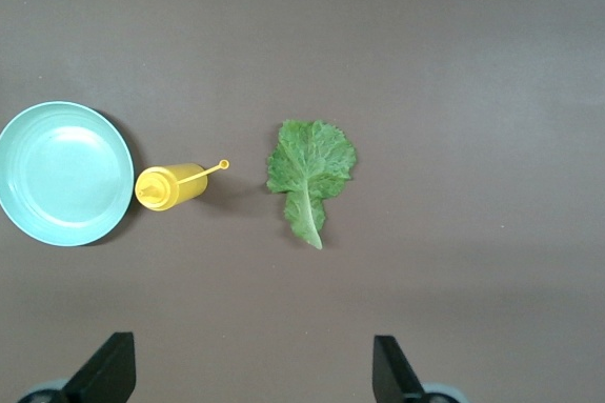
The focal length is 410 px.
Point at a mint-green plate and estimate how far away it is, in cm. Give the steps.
Location: (63, 174)
Edges: (62, 102), (62, 245)
Span in pixels = 245 - 102 = 143 px
Actual span ≈ 19.7 cm
Depth = focal length * actual span / span in pixels = 410 * 19.7 / 143 = 56.5 cm
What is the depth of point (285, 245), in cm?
57.9
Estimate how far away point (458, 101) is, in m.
0.55
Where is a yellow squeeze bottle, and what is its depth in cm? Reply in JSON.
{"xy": [161, 186], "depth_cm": 42.1}
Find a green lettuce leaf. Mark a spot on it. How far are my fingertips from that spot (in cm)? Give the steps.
Where the fingertips would meet: at (257, 344), depth ≈ 16.4 cm
Green lettuce leaf: at (310, 162), depth ≈ 54.4 cm
Forward = object depth - fingertip depth = 54.4 - 16.4 = 38.0 cm
Right of the fingertips ≈ 4.6 cm
Down from the fingertips ≈ -10.5 cm
Straight-line distance = sqrt(forward^2 + right^2 + down^2) = sqrt(38.0^2 + 4.6^2 + (-10.5)^2) = 39.7 cm
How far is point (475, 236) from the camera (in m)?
0.57
